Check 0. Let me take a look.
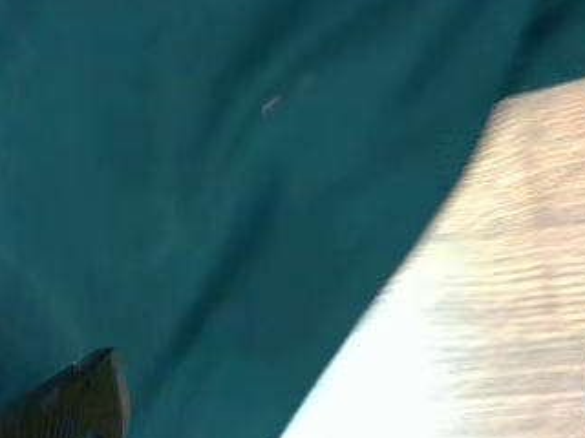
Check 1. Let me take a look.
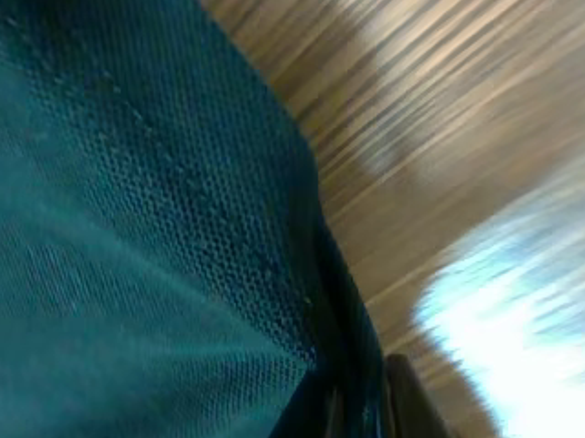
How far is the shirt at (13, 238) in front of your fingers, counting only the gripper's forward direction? 0.014 meters
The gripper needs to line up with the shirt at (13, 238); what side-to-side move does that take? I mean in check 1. 0.061 meters left
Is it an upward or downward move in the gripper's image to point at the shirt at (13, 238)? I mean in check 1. up
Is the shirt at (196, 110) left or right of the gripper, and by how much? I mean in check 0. 0.083 meters left
